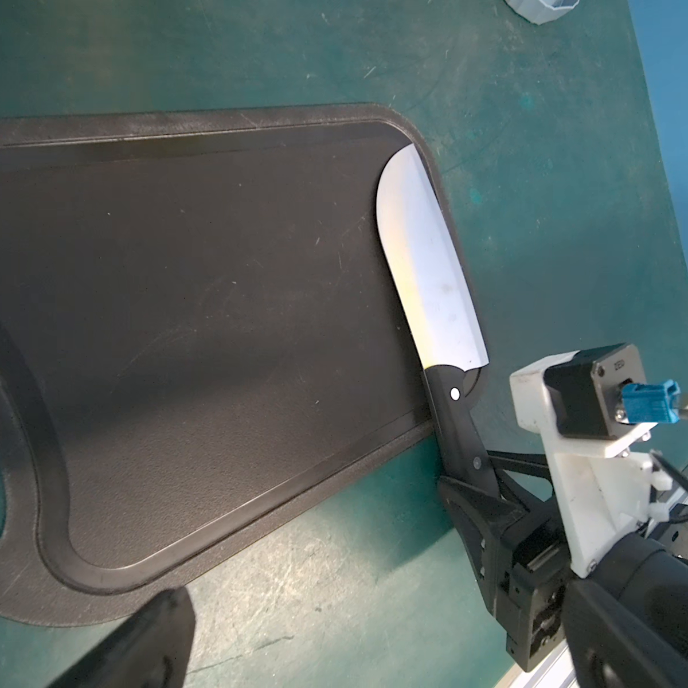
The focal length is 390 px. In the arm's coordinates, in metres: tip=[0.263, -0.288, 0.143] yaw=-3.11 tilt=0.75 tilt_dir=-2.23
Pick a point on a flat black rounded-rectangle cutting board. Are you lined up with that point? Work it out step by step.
Flat black rounded-rectangle cutting board: pixel (164, 356)
Going straight down, the gripper lands at: (257, 484)
Gap right in the image ≈ -0.046 m
Gap up in the image ≈ 0.062 m
Image right, in the arm's axes = (cos(yaw), sin(yaw)) = (cos(-3.11), sin(-3.11)) = (-1.000, -0.032)
Image up, in the arm's axes = (-sin(yaw), cos(yaw)) = (0.032, -1.000)
Move = gap right × image right + gap up × image up = -0.046 × (-1.000, -0.032) + 0.062 × (0.032, -1.000) = (0.048, -0.061) m
New position = tip + move = (0.263, -0.288) + (0.048, -0.061) = (0.311, -0.349) m
Length of the move = √(0.048² + (-0.061)²) = 0.078 m
Lined up (within 0.02 m)? 0.078 ≥ 0.02, so no
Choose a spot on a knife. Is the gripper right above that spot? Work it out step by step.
Knife: pixel (431, 273)
Going straight down, the gripper lands at: (257, 484)
Gap right in the image ≈ 0.110 m
Gap up in the image ≈ 0.122 m
Image right, in the arm's axes = (cos(yaw), sin(yaw)) = (cos(-3.11), sin(-3.11)) = (-1.000, -0.032)
Image up, in the arm's axes = (-sin(yaw), cos(yaw)) = (0.032, -1.000)
Move = gap right × image right + gap up × image up = 0.110 × (-1.000, -0.032) + 0.122 × (0.032, -1.000) = (-0.106, -0.126) m
New position = tip + move = (0.263, -0.288) + (-0.106, -0.126) = (0.157, -0.414) m
Length of the move = √((-0.106)² + (-0.126)²) = 0.165 m
Lined up (within 0.02 m)? 0.165 ≥ 0.02, so no
